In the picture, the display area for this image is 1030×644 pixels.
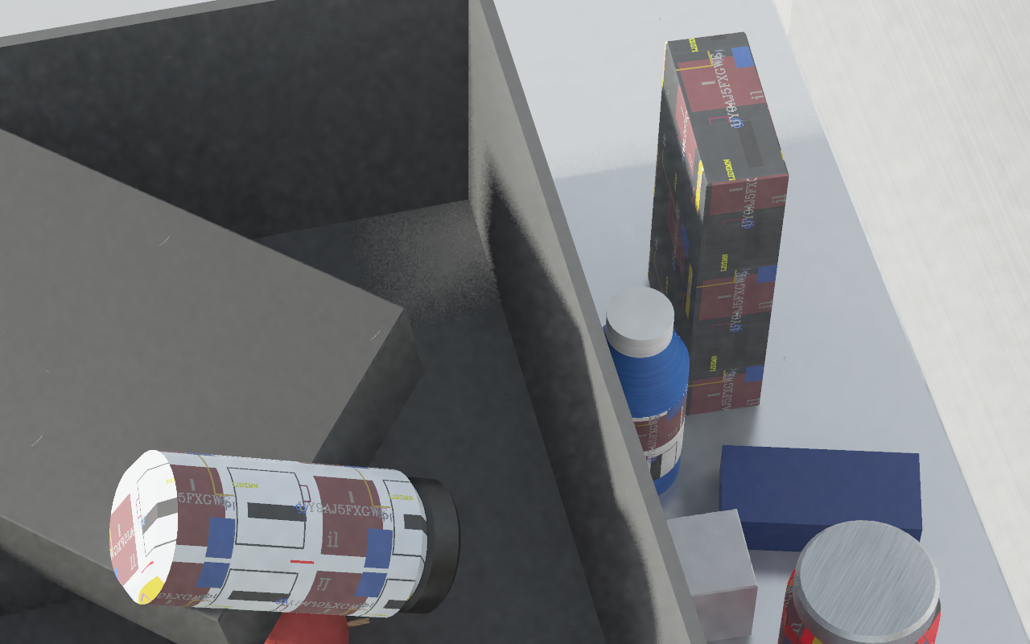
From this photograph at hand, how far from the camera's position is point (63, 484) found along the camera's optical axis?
1.23m

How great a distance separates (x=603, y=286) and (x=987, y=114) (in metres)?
0.51

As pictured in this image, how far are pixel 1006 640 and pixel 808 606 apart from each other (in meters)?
0.18

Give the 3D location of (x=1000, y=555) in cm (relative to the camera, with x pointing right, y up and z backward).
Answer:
(33.1, -15.9, -206.7)

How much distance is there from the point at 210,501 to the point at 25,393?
0.12 metres

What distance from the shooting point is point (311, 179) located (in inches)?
58.30

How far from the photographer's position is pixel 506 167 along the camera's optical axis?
139.0 cm

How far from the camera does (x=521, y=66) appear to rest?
158.2cm

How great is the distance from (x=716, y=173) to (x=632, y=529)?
16.8cm

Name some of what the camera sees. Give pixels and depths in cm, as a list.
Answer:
- box (717, 216): 132.8 cm

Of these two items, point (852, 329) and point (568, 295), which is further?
point (852, 329)

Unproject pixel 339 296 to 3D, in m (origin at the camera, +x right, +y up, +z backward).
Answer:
(-0.073, 0.011, -1.256)

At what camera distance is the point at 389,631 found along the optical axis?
1.37 m

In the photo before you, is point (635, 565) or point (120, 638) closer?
point (635, 565)

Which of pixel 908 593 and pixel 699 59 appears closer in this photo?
pixel 908 593

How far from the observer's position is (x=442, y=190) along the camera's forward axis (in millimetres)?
1512

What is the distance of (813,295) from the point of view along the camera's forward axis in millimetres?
1492

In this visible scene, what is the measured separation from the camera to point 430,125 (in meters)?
1.47
